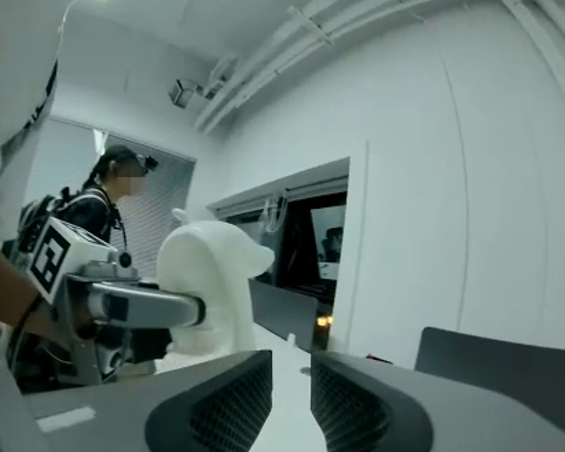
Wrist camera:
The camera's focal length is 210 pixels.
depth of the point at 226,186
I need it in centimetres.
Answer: ~217.6 centimetres
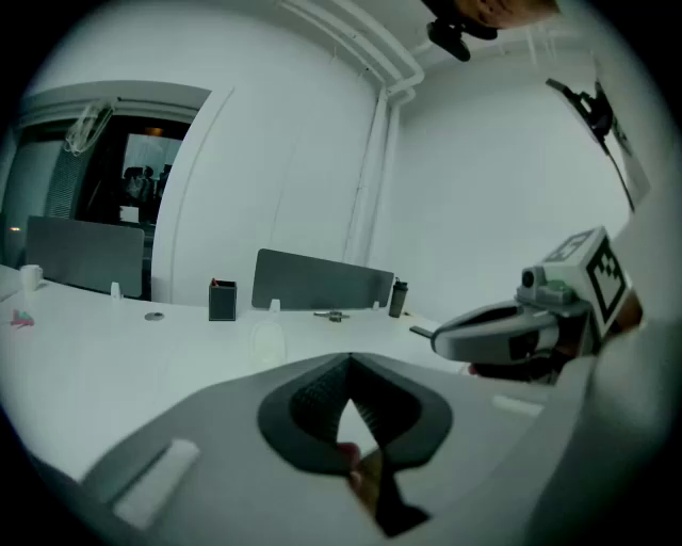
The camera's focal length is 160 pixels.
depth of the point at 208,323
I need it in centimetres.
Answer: ~38.7 centimetres
